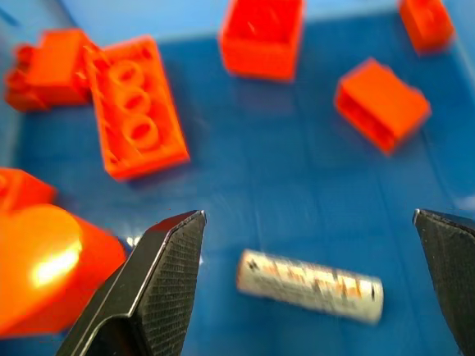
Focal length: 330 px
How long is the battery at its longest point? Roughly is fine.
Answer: Approximately 0.05 m.
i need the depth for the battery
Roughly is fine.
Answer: Approximately 0.11 m.
